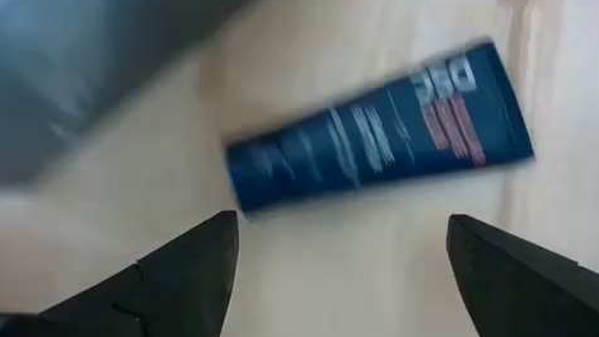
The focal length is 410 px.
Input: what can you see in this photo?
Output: a dark blue tube with white and reddish print, a blurry dark grey object in the top left corner, and two black gripper fingers at the bottom.
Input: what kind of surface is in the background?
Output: a pale, wood-like surface
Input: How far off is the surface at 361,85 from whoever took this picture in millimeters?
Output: About 152 mm.
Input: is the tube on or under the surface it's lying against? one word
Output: on
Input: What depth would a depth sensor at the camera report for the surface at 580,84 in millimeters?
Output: Estimated at 141 mm.
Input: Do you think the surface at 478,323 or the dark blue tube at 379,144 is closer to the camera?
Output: the surface at 478,323
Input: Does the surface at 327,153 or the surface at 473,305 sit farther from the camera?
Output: the surface at 327,153
